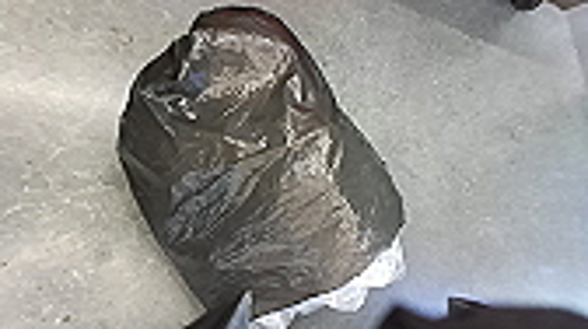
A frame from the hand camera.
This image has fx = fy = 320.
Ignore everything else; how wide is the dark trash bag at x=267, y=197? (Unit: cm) 24.0 cm
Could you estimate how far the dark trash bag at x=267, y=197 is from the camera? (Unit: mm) 323 mm
